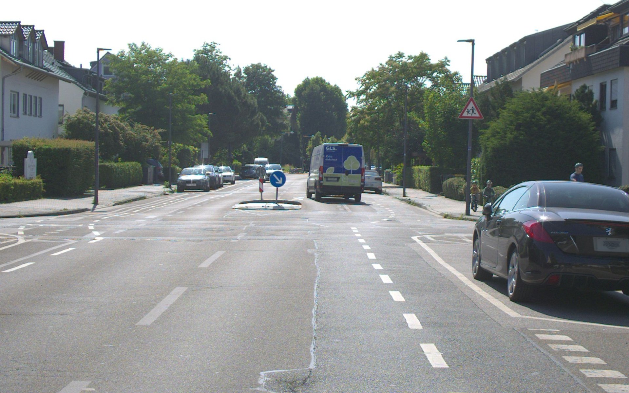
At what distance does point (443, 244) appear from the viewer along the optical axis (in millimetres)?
22099

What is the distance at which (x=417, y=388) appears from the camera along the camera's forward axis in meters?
7.67

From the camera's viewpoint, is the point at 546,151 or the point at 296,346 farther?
the point at 546,151

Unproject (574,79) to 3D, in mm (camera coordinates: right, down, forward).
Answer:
(12370, -5284, 52994)

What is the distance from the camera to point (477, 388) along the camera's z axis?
24.9 ft

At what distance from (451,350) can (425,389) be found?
5.02ft

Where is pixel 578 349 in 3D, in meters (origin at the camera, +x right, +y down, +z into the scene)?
(2.26, 1.33, 9.55)

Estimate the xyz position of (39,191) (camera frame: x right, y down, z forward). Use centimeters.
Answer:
(-1062, -3, 4363)

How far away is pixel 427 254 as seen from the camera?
19.5 metres

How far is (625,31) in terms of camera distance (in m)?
51.8

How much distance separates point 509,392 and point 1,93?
187ft

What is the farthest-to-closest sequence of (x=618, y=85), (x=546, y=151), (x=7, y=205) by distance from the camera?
(x=618, y=85)
(x=546, y=151)
(x=7, y=205)

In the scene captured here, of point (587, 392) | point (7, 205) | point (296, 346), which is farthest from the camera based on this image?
point (7, 205)

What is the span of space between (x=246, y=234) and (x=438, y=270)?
8181 millimetres

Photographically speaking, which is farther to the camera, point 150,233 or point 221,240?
point 150,233

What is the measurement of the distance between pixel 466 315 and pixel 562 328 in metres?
1.00

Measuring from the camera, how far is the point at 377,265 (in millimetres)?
16931

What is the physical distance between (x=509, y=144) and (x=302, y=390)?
38138 millimetres

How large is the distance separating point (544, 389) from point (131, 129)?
69.8m

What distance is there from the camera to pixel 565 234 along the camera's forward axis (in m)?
12.2

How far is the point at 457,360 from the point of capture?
29.0ft

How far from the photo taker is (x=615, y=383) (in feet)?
26.3

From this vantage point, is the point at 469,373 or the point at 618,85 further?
the point at 618,85
